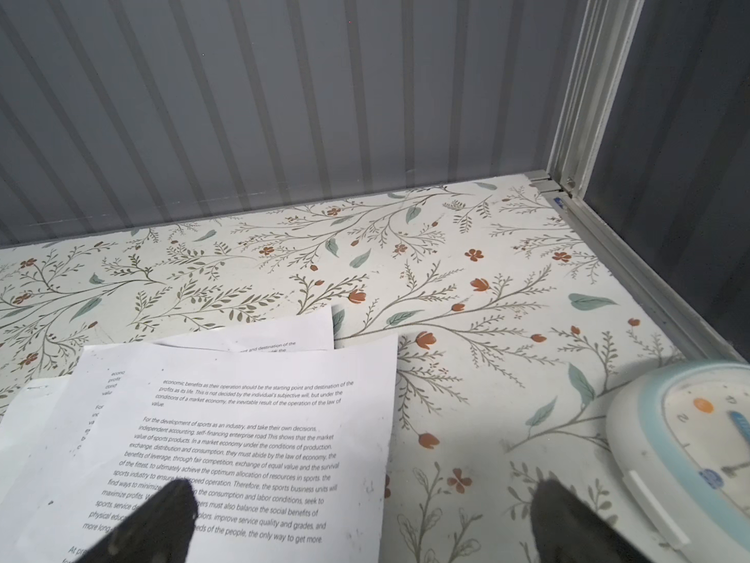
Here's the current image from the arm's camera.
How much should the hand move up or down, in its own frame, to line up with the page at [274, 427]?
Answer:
Down 8.4 cm
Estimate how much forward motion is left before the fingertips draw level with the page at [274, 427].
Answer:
~10.7 cm
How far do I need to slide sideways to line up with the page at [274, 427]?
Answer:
Left 5.7 cm
